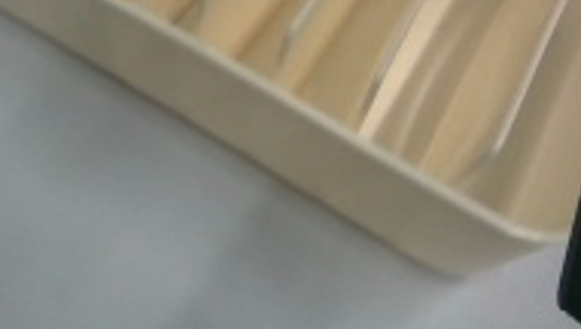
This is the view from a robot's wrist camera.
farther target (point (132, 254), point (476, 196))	point (476, 196)
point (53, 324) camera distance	7 inches
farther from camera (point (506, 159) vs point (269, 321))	point (506, 159)
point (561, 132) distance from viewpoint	9 inches
